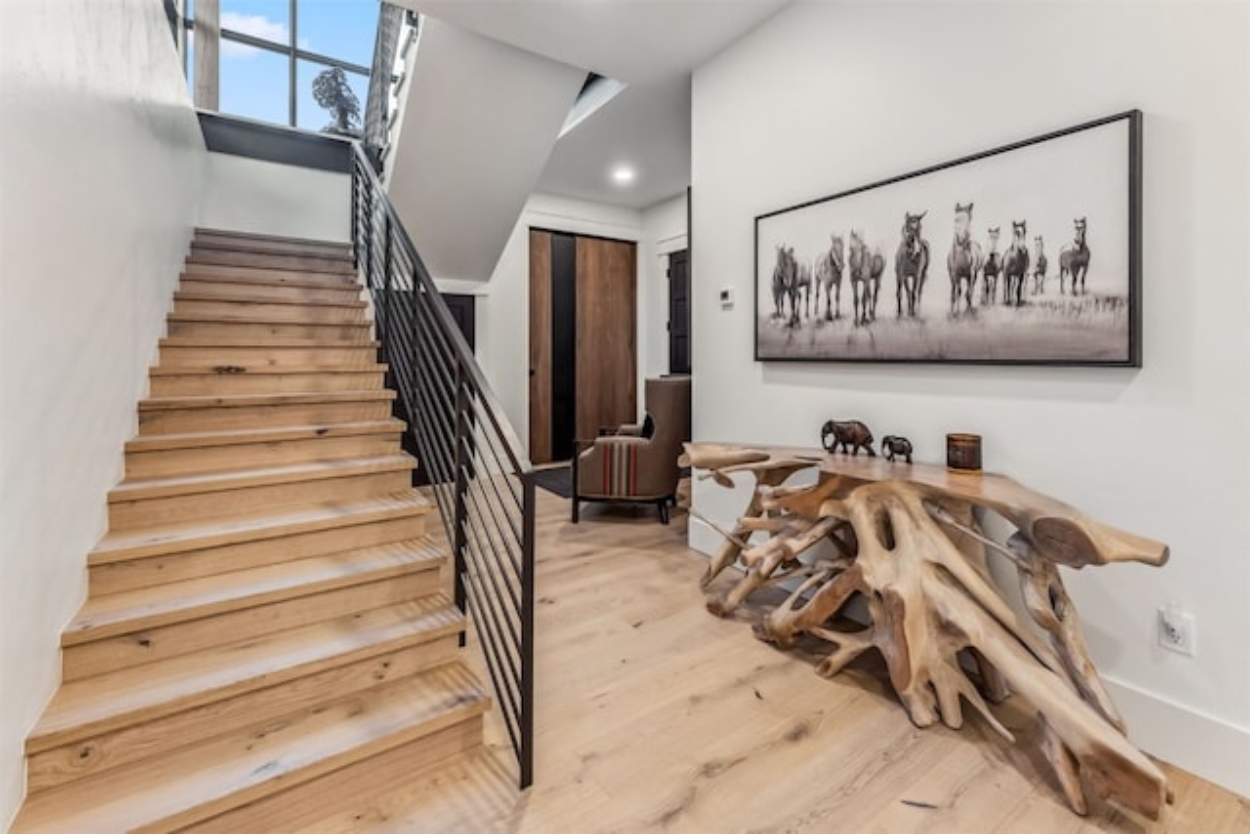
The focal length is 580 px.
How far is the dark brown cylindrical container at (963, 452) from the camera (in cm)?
199.8
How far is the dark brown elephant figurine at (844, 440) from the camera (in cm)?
241.3
